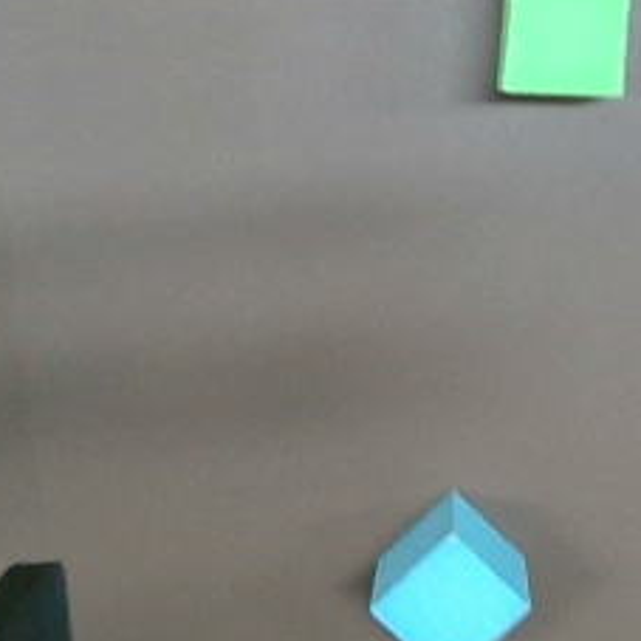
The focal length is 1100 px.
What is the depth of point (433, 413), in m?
0.614
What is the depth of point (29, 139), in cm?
59.7
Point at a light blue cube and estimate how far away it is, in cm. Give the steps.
Location: (450, 591)
Endpoints: (401, 640), (505, 536)
Size in pixels = √((505 − 401)² + (640 − 536)²) = 147 px
True size ≈ 7.7 cm
Distance = focal length × true size ÷ size in pixels = 1100 × 7.7 ÷ 147 = 57.6 cm
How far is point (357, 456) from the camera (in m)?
0.616
